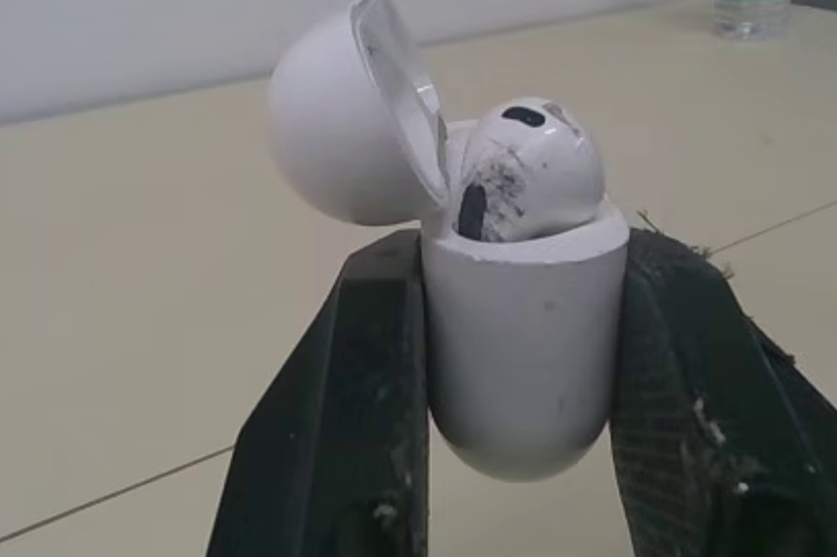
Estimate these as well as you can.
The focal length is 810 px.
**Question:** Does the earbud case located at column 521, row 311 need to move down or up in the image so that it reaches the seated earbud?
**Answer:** up

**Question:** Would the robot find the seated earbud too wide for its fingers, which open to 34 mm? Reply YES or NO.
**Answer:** NO

